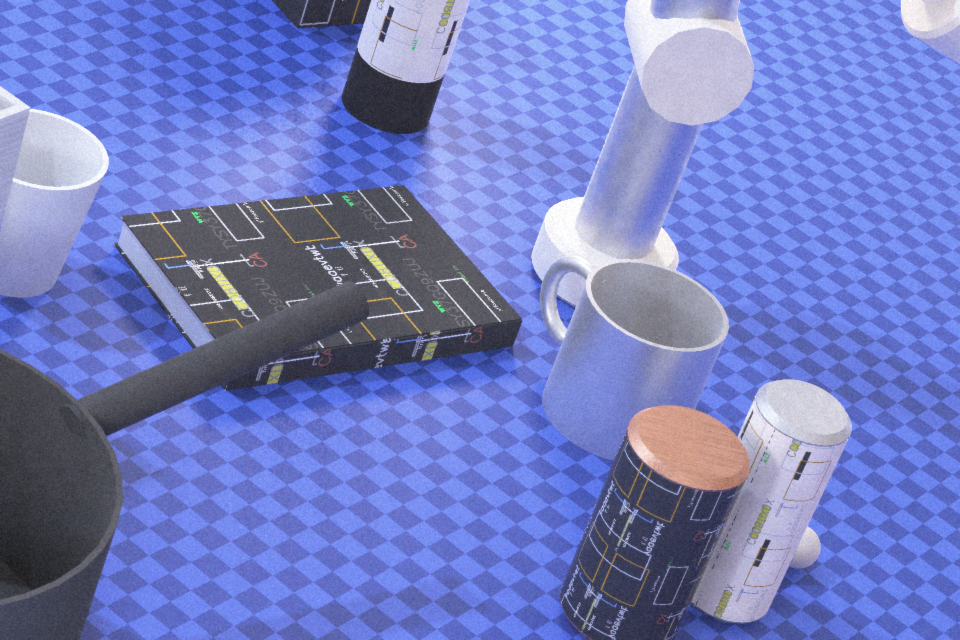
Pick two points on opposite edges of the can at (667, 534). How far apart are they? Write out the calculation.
Real span ≈ 6.5 cm
Edge pixels: (595, 505), (712, 553)
Span in the image = sqrt((712 - 595)^2 + (553 - 505)^2) = 126 px
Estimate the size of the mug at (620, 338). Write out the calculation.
Real span ≈ 11.6 cm
Edge pixels: (576, 444), (653, 263)
Span in the image = sqrt((653 - 576)^2 + (444 - 263)^2) = 197 px
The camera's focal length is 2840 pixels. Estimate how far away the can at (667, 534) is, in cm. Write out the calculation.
Distance from the camera = focal length * real span / span in the image = 2840 * 6.5 / 126 = 146.5 cm
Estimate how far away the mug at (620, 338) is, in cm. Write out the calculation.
Distance from the camera = focal length * real span / span in the image = 2840 * 11.6 / 197 = 167.2 cm
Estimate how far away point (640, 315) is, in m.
1.666
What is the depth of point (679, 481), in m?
1.418
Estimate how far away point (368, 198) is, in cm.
173.2
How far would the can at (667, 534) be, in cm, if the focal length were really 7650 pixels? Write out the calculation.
Distance from the camera = focal length * real span / span in the image = 7650 * 6.5 / 126 = 394.6 cm
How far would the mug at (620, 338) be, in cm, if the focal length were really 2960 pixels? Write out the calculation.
Distance from the camera = focal length * real span / span in the image = 2960 * 11.6 / 197 = 174.3 cm
